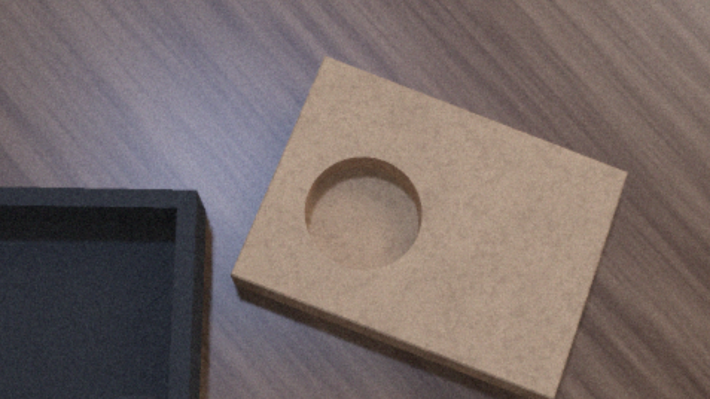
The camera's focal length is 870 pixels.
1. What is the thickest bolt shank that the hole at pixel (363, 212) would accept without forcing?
0.032 metres
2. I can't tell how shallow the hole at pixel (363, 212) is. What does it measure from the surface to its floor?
0.009 metres
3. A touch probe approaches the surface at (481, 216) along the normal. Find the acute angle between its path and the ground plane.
90°
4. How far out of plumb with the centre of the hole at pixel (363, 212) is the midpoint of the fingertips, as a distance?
0.060 metres
